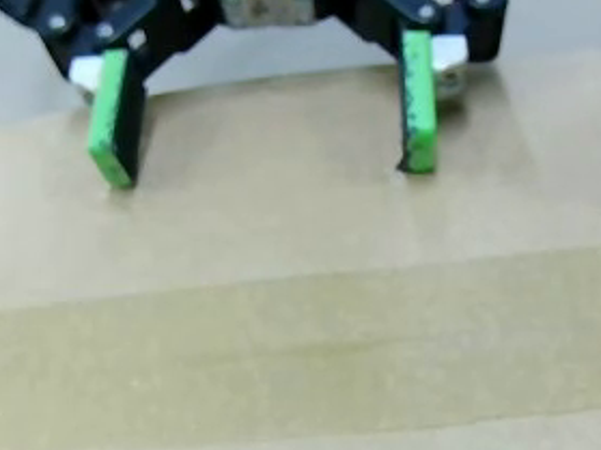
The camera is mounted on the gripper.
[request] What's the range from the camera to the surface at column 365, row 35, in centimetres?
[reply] 26.6 centimetres.
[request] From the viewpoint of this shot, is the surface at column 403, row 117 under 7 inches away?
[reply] No.
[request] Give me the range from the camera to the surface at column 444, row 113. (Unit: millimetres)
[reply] 245 millimetres.
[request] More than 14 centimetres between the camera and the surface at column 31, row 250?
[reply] Yes.
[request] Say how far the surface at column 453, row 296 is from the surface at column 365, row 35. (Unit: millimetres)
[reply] 114 millimetres.
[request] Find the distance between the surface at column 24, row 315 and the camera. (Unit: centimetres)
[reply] 20.3 centimetres.
